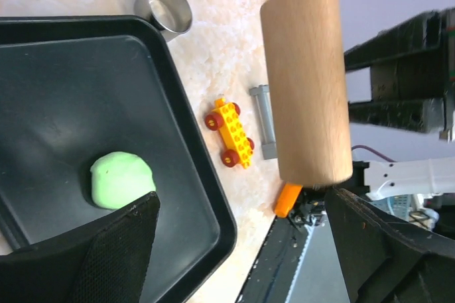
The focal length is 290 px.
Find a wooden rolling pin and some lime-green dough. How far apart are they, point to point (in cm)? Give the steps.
Wooden rolling pin: at (302, 34), depth: about 13.6 cm
Lime-green dough: at (122, 174), depth: about 30.8 cm
Offset in the image plane: about 17.8 cm
Depth offset = 30.8 - 13.6 = 17.2 cm
Straight-line distance = sqrt(offset in the image plane^2 + depth offset^2) = sqrt(17.8^2 + 17.2^2) = 24.8 cm
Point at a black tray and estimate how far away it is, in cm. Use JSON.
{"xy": [73, 96], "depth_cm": 30.2}
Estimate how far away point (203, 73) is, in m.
0.454
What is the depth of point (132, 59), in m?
0.361
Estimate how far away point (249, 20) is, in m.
0.571
